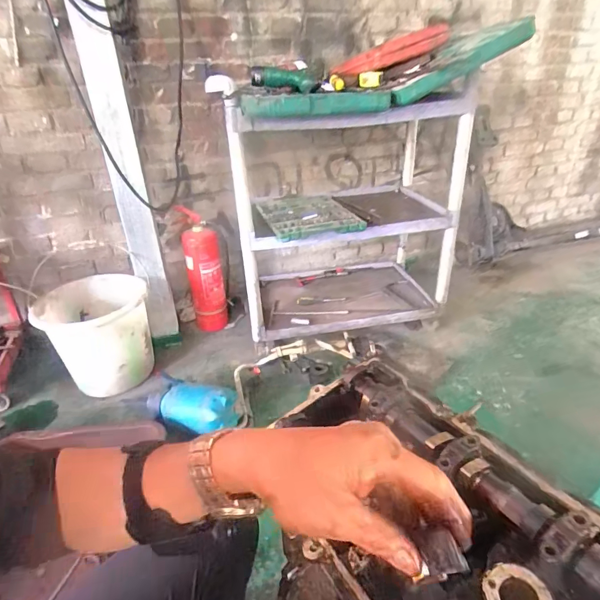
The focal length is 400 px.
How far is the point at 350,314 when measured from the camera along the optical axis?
1.412 meters

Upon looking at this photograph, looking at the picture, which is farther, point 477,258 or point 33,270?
point 477,258

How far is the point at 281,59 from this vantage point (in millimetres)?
1388

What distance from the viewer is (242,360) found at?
1337mm

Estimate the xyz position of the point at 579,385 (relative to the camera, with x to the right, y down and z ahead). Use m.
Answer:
(0.839, 0.255, 1.197)

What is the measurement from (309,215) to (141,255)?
553 mm

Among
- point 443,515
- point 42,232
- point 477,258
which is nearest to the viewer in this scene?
point 443,515

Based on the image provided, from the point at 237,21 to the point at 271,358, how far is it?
42.08 inches

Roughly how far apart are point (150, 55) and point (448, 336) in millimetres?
1309

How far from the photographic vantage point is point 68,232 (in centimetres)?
121.8

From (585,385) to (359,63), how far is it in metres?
1.140

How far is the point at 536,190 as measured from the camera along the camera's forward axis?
2.014 m

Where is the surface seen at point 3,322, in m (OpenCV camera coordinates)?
(-1.029, 0.077, 1.360)

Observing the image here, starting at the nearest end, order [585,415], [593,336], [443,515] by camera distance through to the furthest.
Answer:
1. [443,515]
2. [585,415]
3. [593,336]

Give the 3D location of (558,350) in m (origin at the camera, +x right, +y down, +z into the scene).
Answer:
(0.862, 0.169, 1.333)

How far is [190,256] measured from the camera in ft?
4.484

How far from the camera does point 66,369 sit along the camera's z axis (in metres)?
1.234

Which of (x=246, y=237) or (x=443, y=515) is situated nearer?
(x=443, y=515)

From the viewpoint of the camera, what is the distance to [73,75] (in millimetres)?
1091

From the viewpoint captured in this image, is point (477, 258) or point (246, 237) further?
point (477, 258)

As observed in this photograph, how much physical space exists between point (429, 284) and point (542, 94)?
3.116ft

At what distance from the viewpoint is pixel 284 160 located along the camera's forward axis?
1.623 m

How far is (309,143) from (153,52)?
0.677m
